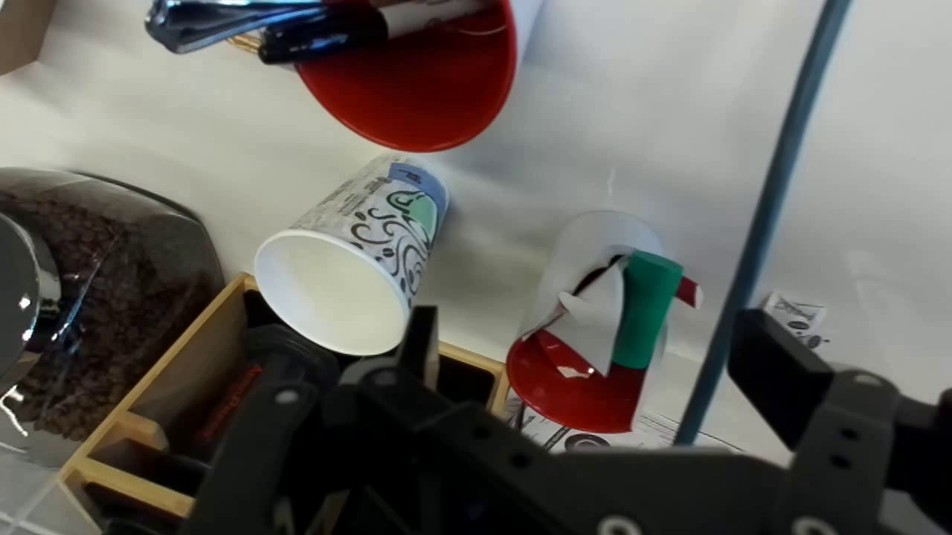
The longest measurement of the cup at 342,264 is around 11.7 cm.
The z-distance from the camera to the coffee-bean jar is 36.8 cm.
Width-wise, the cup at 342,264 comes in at 7.2 cm.
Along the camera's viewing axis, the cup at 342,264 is 28.2 cm out.
